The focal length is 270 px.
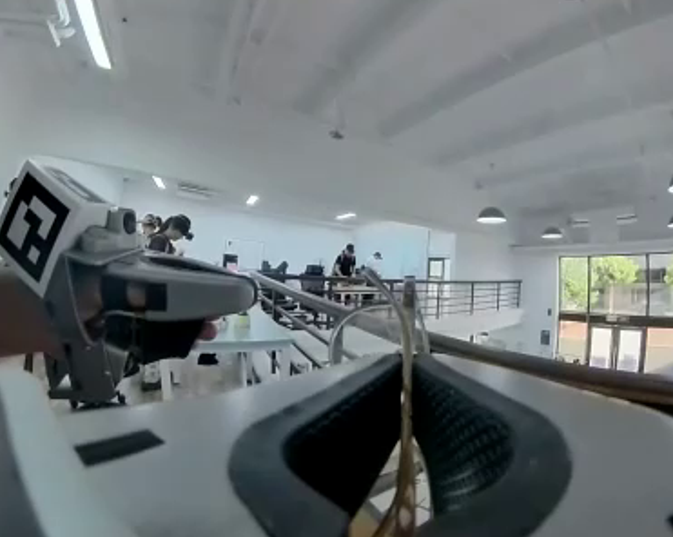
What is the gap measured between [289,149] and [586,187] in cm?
611.9

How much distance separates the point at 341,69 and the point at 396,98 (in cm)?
99.4

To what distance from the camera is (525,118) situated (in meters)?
3.115

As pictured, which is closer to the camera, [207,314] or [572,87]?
[207,314]

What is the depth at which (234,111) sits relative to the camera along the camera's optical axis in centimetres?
389.2

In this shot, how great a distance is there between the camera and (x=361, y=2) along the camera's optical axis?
6.004 feet

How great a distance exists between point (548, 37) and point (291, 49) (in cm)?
290.1

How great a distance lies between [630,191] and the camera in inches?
135.52

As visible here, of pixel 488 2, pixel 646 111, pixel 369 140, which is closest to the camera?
pixel 488 2

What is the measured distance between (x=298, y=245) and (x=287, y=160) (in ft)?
8.309

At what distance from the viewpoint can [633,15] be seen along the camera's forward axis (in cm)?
85.4

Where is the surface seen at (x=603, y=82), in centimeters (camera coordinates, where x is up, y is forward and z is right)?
(221.7, 181.0, 316.9)

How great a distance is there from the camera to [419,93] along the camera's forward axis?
3200 mm

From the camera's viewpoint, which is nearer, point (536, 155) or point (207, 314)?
point (207, 314)

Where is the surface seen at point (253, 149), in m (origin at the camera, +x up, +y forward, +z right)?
(1.965, 4.520, -1.509)

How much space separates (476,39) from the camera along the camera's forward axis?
198.3 centimetres

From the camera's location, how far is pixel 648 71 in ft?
4.235

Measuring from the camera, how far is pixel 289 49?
2.597 metres

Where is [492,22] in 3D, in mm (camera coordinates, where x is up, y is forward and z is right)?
(2402, 1709, 1399)

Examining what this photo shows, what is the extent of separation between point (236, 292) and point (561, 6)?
128.13 inches

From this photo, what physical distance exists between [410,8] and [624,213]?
565.8cm

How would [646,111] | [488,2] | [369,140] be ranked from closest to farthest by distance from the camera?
[488,2]
[646,111]
[369,140]

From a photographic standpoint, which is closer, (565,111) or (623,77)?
(623,77)
